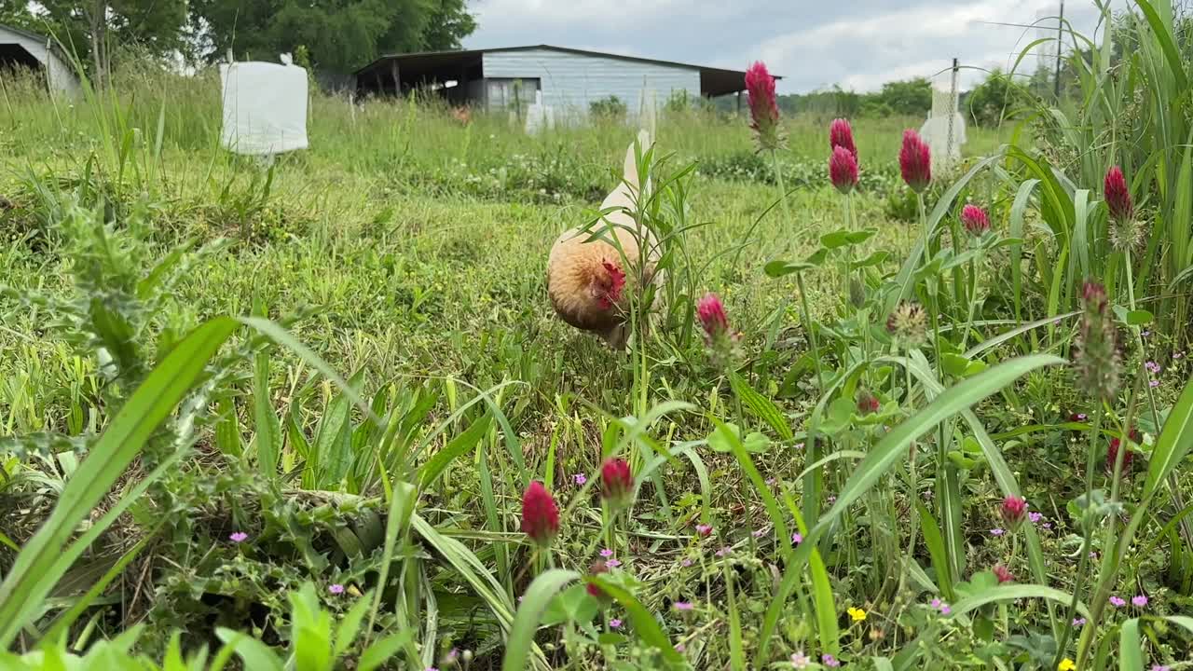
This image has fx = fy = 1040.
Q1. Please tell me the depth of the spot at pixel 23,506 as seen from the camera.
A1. 4.5 feet

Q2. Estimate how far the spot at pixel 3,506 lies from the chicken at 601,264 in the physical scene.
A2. 3.3 feet

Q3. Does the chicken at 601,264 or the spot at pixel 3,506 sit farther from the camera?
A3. the chicken at 601,264

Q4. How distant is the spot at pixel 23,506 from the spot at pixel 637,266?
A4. 3.3 feet

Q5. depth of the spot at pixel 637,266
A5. 5.9 feet

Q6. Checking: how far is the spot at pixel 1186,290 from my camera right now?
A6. 5.8 feet

